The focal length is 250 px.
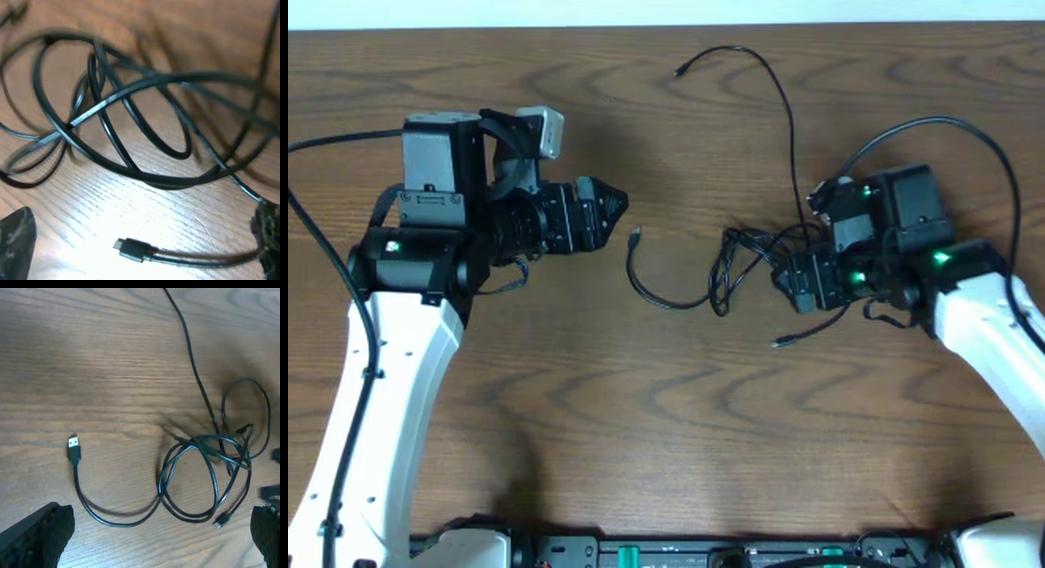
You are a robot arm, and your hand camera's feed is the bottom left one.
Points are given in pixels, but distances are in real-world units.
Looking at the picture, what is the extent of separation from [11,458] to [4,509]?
52 millimetres

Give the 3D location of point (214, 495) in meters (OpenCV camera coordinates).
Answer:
(0.116, 0.104, 0.383)

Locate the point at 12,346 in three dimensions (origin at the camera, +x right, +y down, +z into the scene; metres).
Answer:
(-0.149, -0.096, 0.312)

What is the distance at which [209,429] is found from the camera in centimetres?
40.9

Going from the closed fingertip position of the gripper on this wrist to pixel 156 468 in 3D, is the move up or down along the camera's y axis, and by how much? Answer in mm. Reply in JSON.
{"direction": "down", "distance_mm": 23}

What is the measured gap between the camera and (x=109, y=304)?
382 mm

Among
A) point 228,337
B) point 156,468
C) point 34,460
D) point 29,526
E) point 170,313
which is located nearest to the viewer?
point 29,526

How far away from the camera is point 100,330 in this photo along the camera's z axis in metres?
0.366

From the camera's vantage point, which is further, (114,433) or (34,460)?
(114,433)

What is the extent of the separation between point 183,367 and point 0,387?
0.857 ft

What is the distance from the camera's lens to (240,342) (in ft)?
1.616

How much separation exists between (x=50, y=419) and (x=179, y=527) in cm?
22.2

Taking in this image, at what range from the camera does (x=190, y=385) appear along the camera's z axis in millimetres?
413

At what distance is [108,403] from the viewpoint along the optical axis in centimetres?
34.6

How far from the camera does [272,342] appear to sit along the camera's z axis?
54.2cm

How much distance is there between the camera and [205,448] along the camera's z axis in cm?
37.4

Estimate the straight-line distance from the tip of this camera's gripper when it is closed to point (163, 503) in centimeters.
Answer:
26.1

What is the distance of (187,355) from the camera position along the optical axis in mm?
425

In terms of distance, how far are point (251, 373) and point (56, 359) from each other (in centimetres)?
36.5

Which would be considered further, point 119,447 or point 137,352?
point 137,352

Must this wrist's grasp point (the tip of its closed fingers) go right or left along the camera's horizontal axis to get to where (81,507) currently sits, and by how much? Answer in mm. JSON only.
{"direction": "left", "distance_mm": 76}

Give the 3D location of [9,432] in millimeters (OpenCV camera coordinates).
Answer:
(-142, 5, 290)

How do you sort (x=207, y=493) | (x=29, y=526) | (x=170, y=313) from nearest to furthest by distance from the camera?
1. (x=29, y=526)
2. (x=207, y=493)
3. (x=170, y=313)

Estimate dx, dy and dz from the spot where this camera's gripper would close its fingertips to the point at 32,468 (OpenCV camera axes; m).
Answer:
(-0.126, 0.011, 0.196)

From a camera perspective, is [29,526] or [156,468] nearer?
[29,526]

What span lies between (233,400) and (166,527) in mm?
253

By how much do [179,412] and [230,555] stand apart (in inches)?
9.16
